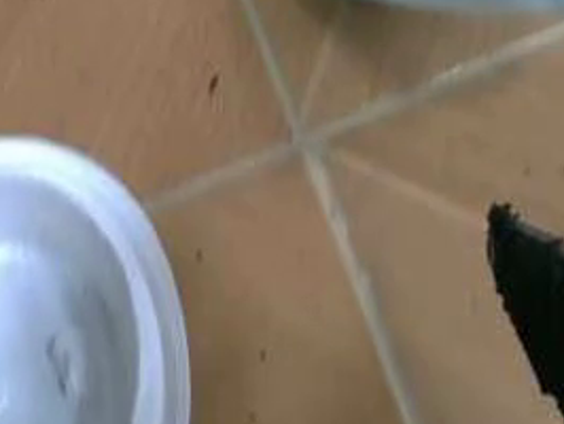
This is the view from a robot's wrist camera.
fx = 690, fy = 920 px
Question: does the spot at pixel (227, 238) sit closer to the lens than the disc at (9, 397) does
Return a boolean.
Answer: False

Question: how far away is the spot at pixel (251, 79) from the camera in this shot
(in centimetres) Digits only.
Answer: 22.5

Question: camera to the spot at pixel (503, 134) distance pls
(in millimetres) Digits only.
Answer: 227

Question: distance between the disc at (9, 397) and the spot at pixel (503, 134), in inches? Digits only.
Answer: 6.2

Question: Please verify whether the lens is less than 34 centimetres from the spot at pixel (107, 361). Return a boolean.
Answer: True

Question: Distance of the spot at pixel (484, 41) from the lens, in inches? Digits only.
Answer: 9.4

